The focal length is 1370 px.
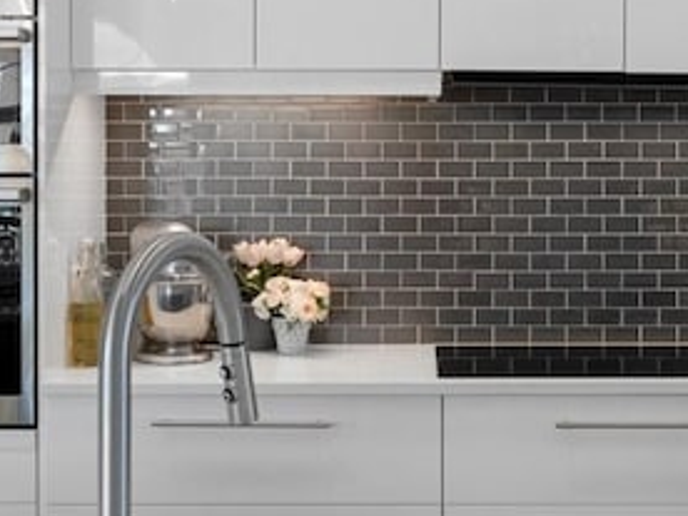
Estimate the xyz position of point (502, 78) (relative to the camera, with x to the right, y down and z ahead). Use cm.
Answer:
(39, -44, 330)

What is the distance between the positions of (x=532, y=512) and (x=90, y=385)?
98cm

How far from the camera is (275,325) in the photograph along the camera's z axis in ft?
11.1

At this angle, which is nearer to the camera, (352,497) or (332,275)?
(352,497)

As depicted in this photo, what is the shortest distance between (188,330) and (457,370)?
66cm

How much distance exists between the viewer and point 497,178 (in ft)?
11.6

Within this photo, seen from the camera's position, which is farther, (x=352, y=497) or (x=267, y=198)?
(x=267, y=198)

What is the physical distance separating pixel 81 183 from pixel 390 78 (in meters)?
0.79

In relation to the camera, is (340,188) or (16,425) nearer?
(16,425)

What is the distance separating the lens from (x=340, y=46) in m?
3.14

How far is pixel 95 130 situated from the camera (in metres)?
3.47

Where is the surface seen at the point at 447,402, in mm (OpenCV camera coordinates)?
(223, 310, 2960)

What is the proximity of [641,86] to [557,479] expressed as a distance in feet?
3.46

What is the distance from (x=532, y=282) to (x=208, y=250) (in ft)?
7.87

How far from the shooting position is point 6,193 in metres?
2.94

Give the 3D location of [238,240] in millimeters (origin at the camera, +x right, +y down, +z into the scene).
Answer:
(-272, -46, 3549)

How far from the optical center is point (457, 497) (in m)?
2.97

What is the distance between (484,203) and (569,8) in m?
0.61

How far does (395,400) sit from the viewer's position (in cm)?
297

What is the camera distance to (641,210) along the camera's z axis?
11.5ft

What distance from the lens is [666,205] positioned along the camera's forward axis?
3.51 meters
